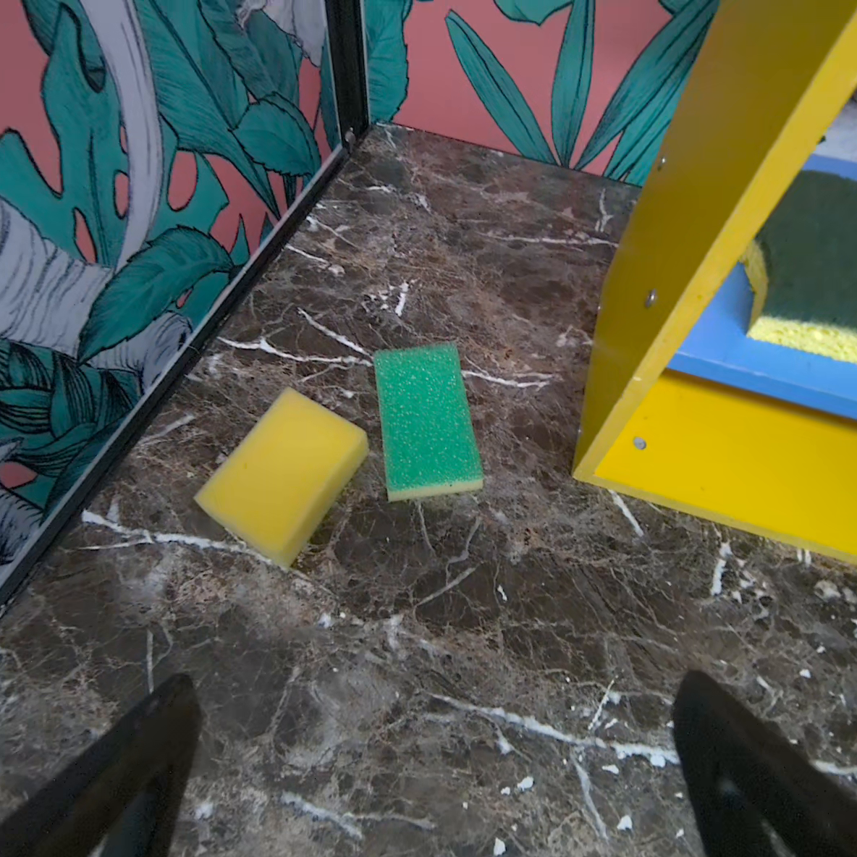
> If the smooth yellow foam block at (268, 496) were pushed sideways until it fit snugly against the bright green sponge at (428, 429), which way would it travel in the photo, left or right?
Right
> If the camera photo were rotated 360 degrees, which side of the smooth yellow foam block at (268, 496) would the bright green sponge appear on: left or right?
Right
